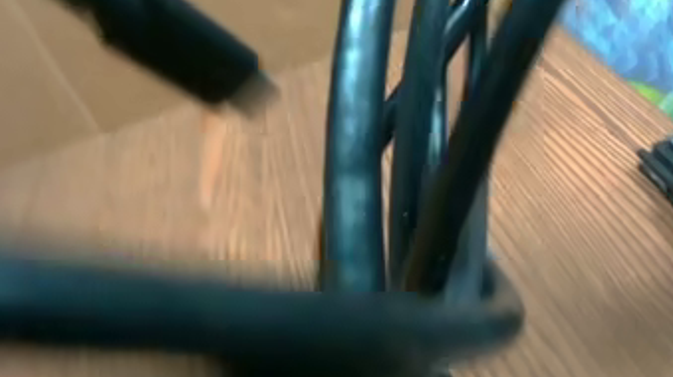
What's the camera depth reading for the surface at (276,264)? 551 millimeters
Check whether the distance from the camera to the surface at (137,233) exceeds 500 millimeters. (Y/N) Y
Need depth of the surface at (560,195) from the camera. 503 millimeters
